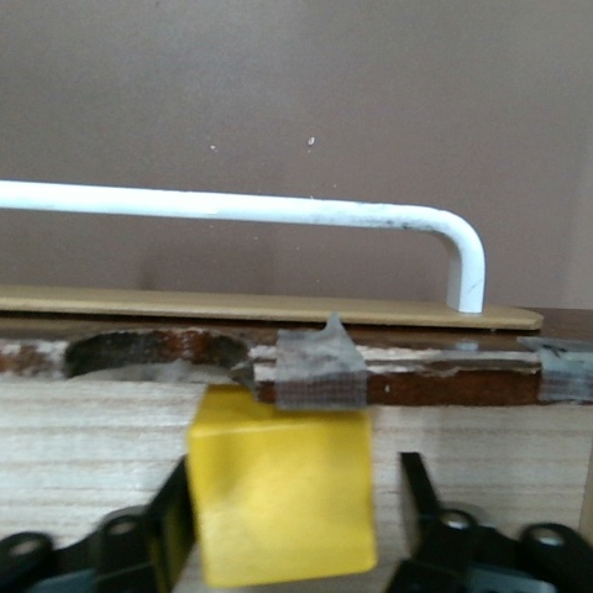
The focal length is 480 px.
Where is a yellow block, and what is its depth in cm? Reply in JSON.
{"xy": [279, 478], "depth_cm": 13.1}
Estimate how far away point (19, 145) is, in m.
0.25
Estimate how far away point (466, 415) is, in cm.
17.6
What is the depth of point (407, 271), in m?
0.29
